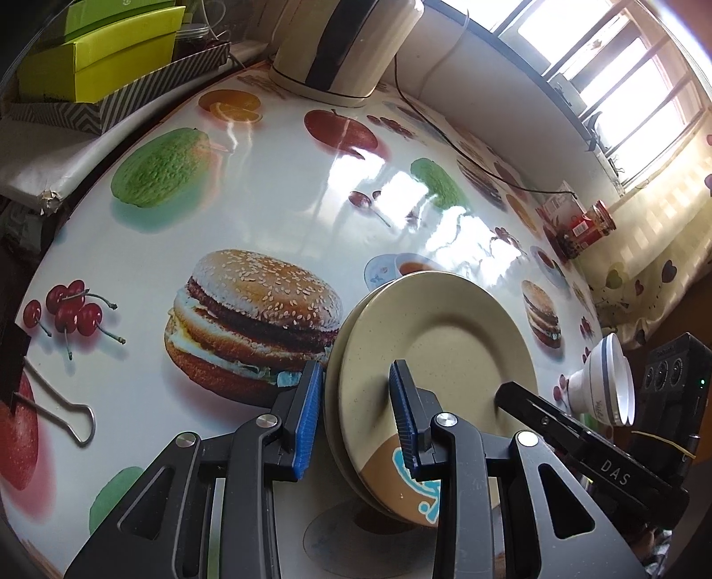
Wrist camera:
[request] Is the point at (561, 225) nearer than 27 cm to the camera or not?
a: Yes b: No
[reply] b: No
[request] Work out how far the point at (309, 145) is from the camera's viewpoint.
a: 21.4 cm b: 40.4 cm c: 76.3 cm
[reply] a: 21.4 cm
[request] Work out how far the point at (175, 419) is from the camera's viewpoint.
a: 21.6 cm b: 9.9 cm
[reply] b: 9.9 cm
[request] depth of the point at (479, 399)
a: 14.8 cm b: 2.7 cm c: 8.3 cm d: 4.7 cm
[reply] a: 14.8 cm
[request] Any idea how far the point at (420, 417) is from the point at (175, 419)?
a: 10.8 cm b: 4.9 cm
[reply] a: 10.8 cm
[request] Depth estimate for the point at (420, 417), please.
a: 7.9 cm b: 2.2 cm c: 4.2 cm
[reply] a: 7.9 cm
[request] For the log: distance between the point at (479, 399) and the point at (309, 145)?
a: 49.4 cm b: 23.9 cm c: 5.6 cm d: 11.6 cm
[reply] b: 23.9 cm
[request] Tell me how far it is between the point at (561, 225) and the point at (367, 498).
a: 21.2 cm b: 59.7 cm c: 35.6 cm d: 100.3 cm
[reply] b: 59.7 cm
